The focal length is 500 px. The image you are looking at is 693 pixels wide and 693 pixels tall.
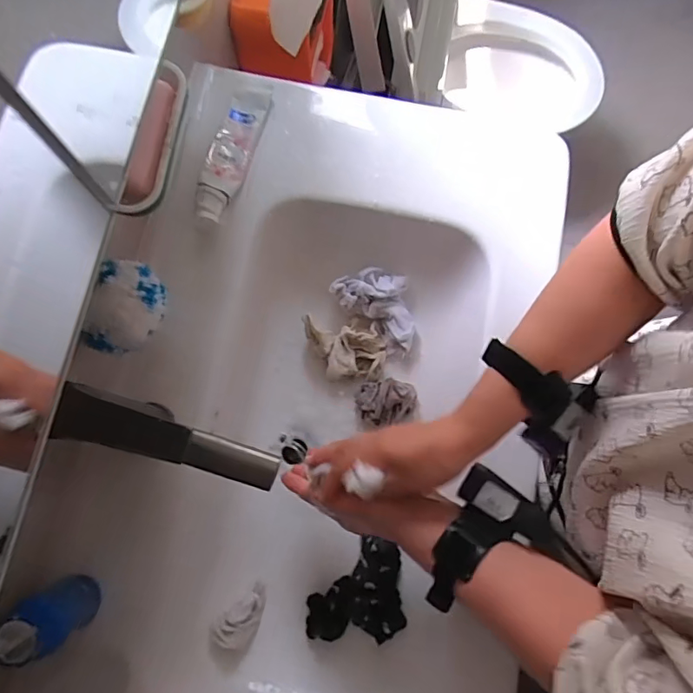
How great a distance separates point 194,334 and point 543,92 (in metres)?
1.177

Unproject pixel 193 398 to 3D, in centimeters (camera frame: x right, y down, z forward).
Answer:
(-19.0, 6.4, 61.7)

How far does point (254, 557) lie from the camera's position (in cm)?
60.9

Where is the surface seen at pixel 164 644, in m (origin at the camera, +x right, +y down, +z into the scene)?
(-0.194, 0.317, 0.529)

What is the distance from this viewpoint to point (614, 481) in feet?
1.238

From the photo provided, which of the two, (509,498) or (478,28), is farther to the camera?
(478,28)

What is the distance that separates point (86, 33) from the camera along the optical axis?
2.094 metres

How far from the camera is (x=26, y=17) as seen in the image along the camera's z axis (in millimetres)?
2023

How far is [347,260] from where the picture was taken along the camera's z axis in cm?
64.6

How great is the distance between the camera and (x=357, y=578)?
1.942ft

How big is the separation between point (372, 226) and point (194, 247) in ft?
0.703

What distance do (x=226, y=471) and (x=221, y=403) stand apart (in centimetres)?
23.6

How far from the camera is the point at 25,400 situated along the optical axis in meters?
0.441

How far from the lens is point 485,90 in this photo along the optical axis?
1.339 metres

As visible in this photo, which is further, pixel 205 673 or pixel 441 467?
pixel 205 673

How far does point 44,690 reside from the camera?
17.84 inches

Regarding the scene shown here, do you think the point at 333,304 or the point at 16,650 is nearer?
the point at 16,650

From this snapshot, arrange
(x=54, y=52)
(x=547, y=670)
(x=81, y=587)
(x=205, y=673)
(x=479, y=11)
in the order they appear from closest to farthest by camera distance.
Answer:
(x=547, y=670), (x=81, y=587), (x=205, y=673), (x=54, y=52), (x=479, y=11)

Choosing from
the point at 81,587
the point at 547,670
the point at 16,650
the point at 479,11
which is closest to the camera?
the point at 547,670

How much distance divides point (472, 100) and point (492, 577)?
131.6 cm

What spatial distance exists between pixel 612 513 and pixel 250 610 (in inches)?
16.57

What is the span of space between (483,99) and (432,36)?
0.229m

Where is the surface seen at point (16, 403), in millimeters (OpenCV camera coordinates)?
(-289, 50, 436)
